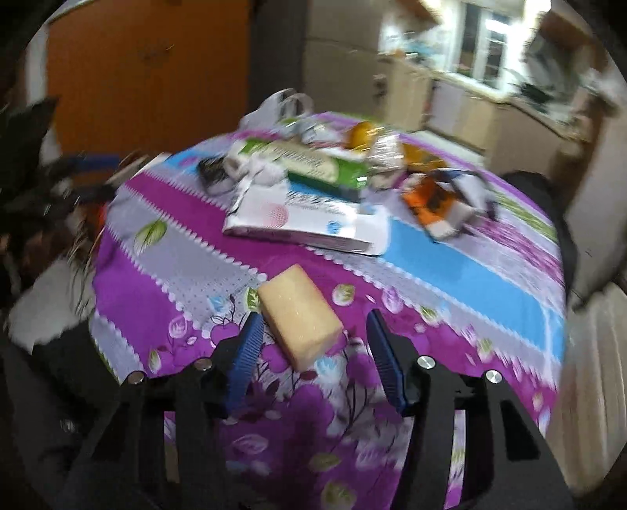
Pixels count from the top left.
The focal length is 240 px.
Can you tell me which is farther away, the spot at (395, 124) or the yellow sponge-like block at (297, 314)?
spot at (395, 124)
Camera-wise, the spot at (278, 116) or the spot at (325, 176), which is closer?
spot at (325, 176)
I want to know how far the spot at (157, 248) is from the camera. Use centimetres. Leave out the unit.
17.9
